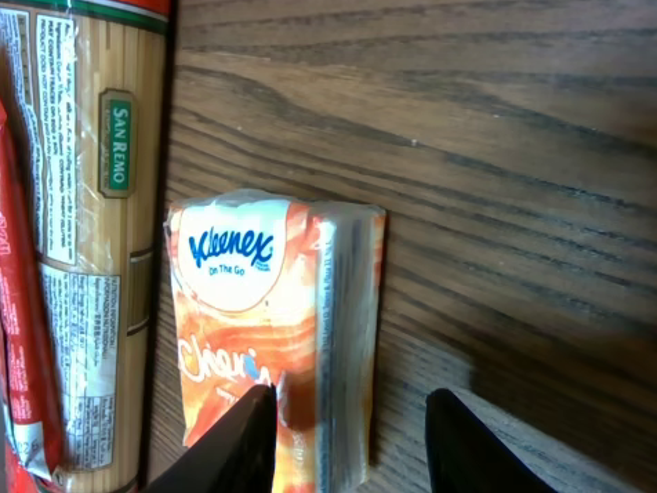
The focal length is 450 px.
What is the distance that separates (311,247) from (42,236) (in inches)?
4.31

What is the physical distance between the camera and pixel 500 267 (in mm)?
94

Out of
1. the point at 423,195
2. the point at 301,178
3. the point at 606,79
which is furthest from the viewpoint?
the point at 301,178

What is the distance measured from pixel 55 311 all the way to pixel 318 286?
0.368ft

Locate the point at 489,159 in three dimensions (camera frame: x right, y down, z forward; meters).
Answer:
(0.034, -0.018, 0.093)

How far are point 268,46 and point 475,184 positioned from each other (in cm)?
7.1

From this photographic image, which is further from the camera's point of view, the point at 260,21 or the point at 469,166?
the point at 260,21

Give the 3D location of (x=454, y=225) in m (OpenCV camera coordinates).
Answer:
(0.029, -0.005, 0.099)

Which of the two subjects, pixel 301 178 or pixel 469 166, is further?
pixel 301 178

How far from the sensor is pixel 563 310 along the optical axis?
0.088 m

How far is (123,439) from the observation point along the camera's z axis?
0.590 ft

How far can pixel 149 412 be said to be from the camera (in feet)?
0.623

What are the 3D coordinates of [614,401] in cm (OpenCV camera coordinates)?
(5.6, 3.0, 8.4)

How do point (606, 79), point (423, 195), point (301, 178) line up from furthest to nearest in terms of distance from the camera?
point (301, 178) > point (423, 195) > point (606, 79)

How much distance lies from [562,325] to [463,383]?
0.027 metres

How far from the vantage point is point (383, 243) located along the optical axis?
11.1cm

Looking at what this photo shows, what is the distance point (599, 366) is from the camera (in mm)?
85

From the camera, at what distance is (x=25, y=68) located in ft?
0.451

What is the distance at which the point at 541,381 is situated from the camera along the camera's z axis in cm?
9.2

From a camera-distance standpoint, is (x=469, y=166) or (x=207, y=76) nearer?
(x=469, y=166)

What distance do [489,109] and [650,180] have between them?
33 millimetres

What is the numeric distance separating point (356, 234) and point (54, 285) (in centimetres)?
11.4

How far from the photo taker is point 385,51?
104 millimetres
